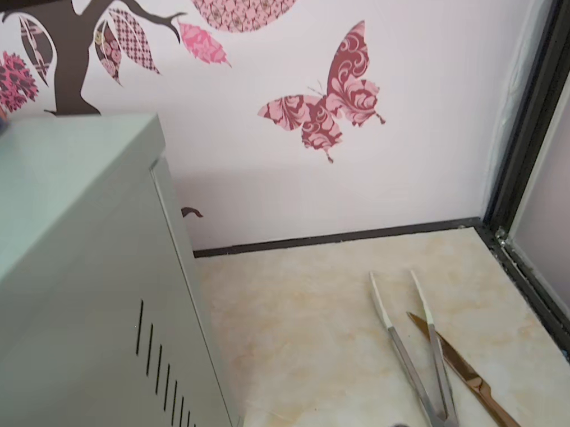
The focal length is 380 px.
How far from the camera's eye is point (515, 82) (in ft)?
1.930

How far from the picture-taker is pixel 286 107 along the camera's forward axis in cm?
57.4

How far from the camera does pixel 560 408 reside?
427 mm

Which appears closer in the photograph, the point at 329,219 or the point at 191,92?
the point at 191,92

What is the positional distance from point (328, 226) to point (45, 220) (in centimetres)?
57.5

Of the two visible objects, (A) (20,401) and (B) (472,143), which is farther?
(B) (472,143)

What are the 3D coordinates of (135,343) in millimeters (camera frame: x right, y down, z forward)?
(-83, 67, 195)

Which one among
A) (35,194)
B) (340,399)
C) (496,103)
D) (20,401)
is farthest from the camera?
(496,103)

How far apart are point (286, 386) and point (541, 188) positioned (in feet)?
1.500

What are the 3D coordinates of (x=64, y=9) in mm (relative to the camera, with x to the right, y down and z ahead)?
(-283, -244, 458)

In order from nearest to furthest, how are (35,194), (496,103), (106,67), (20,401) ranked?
(20,401) → (35,194) → (106,67) → (496,103)

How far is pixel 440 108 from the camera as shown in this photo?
1.981 ft

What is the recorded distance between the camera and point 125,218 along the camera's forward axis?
18.1 cm

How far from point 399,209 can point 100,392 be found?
59.5 cm

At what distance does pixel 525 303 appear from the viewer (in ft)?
1.741

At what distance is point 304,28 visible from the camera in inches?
20.32

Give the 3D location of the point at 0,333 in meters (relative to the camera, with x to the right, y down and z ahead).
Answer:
(-0.096, 0.038, 0.113)

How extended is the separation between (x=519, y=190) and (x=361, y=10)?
35.5 cm

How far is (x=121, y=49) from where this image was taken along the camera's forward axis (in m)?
0.495

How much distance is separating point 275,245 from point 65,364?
20.89 inches

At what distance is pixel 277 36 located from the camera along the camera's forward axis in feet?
1.697

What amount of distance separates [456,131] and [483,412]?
0.374 m

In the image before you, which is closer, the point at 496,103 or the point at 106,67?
the point at 106,67
